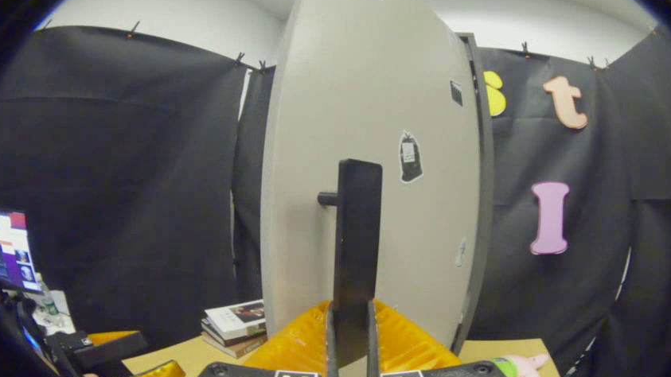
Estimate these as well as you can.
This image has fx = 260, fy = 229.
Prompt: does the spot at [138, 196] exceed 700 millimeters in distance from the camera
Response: Yes.

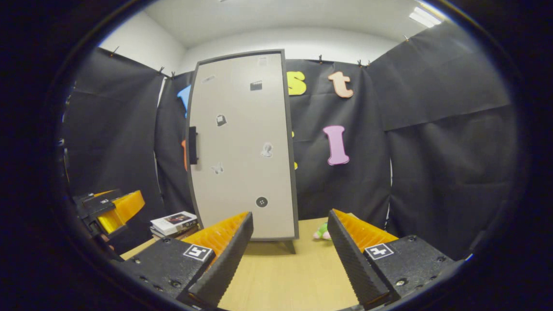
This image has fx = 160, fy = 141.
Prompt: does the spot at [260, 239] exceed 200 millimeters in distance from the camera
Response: Yes.

